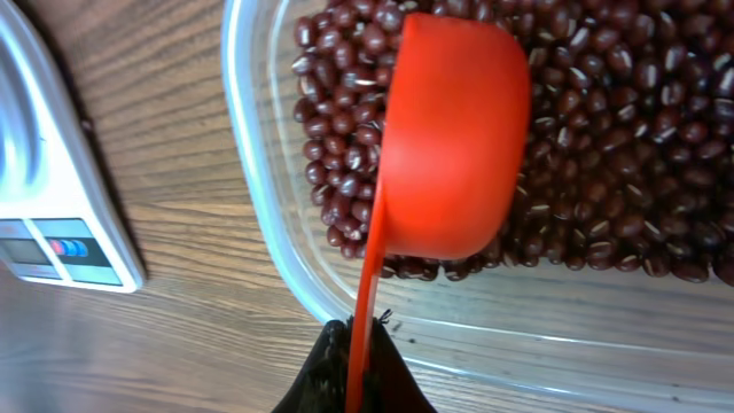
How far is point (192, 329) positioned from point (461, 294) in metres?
0.201

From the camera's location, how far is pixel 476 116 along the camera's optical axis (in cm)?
8.7

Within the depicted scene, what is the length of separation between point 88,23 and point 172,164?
0.087 meters

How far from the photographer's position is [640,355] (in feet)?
0.488

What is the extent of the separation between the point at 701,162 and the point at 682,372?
98 mm

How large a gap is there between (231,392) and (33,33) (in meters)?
0.261

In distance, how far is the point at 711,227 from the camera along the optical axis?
0.309ft

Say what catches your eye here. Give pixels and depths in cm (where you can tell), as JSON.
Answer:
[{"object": "beans", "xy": [596, 172], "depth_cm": 10.3}, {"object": "red scoop", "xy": [453, 138]}, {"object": "scale", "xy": [57, 231], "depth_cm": 25.4}]

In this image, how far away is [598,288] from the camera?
5.75 inches

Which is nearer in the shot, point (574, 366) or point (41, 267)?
point (574, 366)

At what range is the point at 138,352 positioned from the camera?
31.3 centimetres

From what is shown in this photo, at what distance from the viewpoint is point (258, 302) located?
0.750 feet

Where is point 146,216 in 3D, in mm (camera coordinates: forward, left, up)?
(242, 143, -8)

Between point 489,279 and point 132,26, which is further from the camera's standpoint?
point 132,26

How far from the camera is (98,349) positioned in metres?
0.340

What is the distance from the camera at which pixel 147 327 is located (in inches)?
11.46

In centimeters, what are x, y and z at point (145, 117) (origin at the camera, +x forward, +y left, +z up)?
(21.1, 12.5, 5.0)
